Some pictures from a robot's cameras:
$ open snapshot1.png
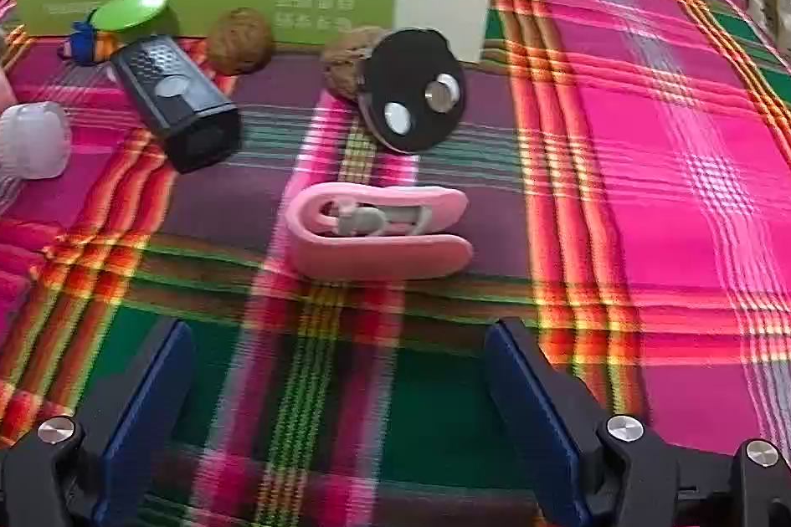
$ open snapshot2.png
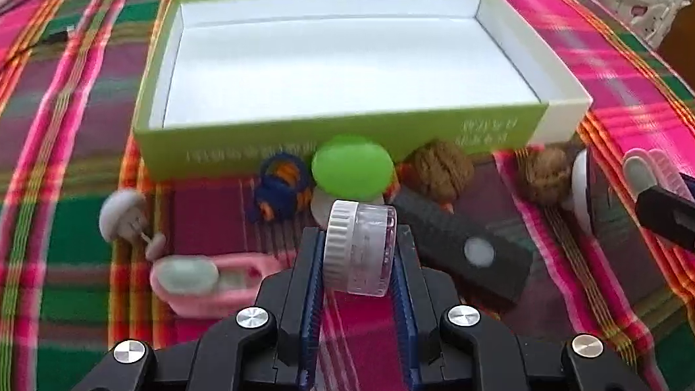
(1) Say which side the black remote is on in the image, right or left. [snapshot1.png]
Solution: left
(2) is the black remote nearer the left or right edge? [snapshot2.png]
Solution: right
